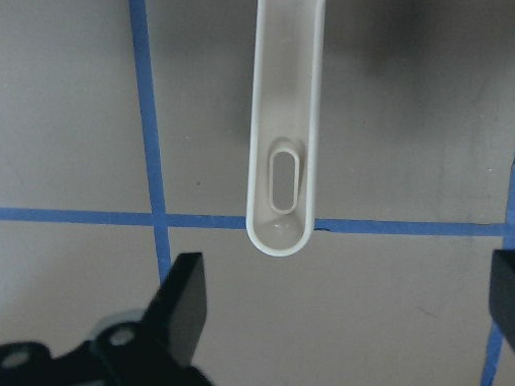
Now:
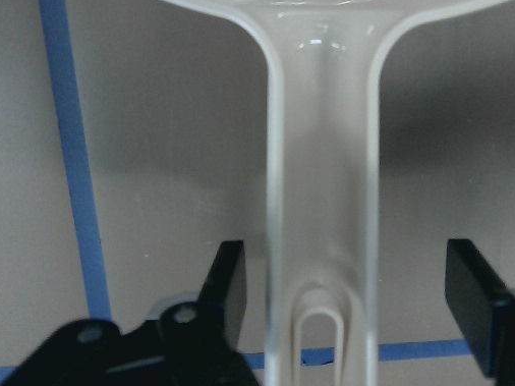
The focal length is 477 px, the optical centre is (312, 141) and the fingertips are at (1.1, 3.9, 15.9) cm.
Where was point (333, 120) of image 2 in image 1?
[296, 34]
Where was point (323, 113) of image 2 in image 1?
[292, 29]
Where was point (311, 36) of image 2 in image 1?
out of view
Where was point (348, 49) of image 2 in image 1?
out of view
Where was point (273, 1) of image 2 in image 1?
out of view
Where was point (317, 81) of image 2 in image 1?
[290, 10]
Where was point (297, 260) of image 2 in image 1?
[273, 122]
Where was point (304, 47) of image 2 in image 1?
out of view
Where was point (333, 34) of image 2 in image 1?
out of view
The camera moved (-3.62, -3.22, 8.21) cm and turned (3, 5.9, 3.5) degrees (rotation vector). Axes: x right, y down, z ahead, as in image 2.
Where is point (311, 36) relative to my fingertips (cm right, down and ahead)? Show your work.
Same point in image 1: out of view, so can't triangulate
Estimated depth ≈ 14.3 cm
Right of the camera = (x − centre x) × depth / focal length = (311 − 312) × 14.3 / 477 = 0.0 cm
Down from the camera = (y − centre y) × depth / focal length = (36 − 141) × 14.3 / 477 = -3.1 cm
Offset = (right, down, depth) − fingertips = (0.0, -3.1, 14.3) − (1.1, 3.9, 15.9) = (-1.1, -7.0, -1.6) cm
Between the fingers? no
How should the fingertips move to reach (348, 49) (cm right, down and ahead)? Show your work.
Same point in image 1: out of view, so can't triangulate
Estimated depth ≈ 14.2 cm
Right of the camera = (x − centre x) × depth / focal length = (348 − 312) × 14.2 / 477 = 1.1 cm
Down from the camera = (y − centre y) × depth / focal length = (49 − 141) × 14.2 / 477 = -2.7 cm
Offset = (right, down, depth) − fingertips = (1.1, -2.7, 14.2) − (1.1, 3.9, 15.9) = (0.0, -6.6, -1.7) cm
Between the fingers? no
